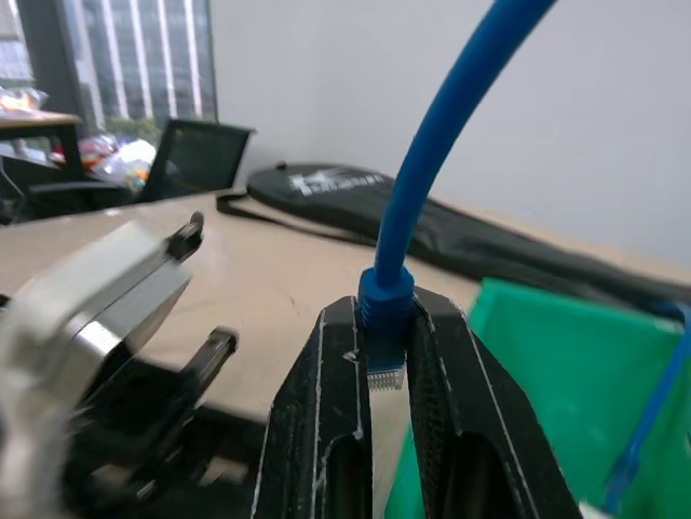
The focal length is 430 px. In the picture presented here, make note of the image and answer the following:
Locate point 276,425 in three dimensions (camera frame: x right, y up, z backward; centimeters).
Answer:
(-0.9, -2.4, -6.2)

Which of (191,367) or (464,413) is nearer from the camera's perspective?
(464,413)

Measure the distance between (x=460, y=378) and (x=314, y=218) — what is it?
1.553 ft

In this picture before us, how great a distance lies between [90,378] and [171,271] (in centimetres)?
3.8

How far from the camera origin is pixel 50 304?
0.329 feet

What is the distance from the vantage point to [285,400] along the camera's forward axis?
0.065 metres

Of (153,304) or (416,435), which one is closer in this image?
(416,435)

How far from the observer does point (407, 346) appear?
0.088m

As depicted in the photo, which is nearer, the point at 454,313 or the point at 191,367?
the point at 454,313

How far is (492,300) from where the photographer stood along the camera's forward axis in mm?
217

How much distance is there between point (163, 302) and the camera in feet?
0.411

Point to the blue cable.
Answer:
(431,162)

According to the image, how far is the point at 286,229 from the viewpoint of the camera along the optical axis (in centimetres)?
53.7

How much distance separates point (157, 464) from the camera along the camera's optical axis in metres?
0.141

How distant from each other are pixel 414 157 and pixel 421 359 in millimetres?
35

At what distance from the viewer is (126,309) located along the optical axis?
0.372ft

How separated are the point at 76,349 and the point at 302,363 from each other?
0.065 metres

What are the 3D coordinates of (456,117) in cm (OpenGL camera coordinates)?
(1.8, 2.1, -6.4)
